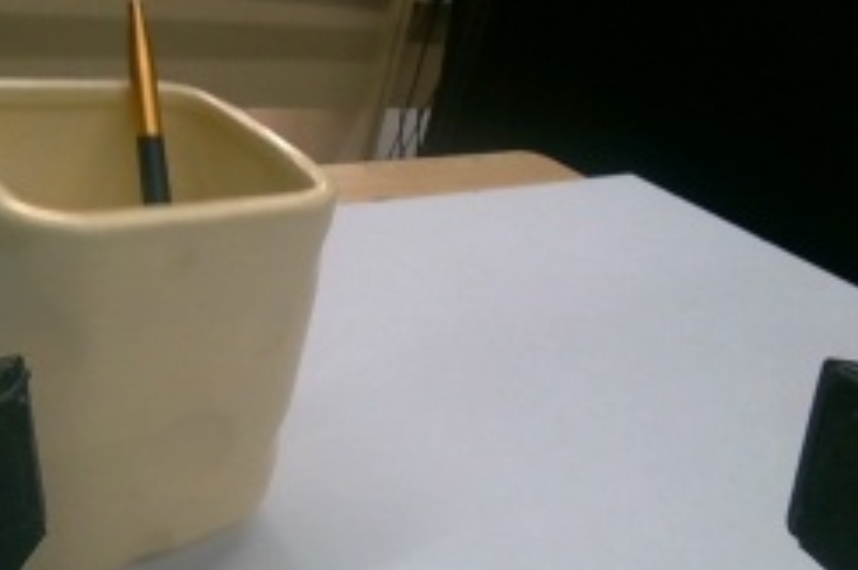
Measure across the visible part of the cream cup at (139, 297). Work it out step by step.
Physical size ≈ 13.4 cm
Endpoints: (33, 77), (245, 515)
Apparent size = √((245 - 33)² + (515 - 77)²) = 487 px
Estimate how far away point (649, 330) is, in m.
0.412
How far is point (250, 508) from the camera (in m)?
0.232
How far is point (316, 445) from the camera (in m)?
0.278
